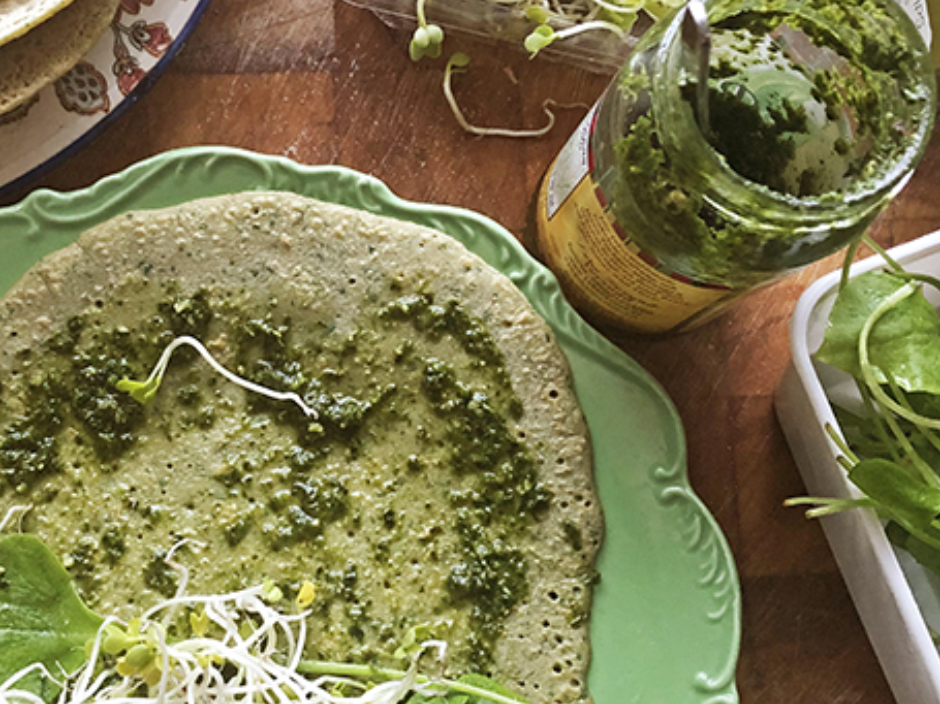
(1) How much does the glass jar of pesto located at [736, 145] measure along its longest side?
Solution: About 4 in.
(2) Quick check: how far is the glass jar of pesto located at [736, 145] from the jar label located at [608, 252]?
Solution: They're about 2 in apart.
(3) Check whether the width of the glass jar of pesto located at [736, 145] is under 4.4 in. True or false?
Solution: true
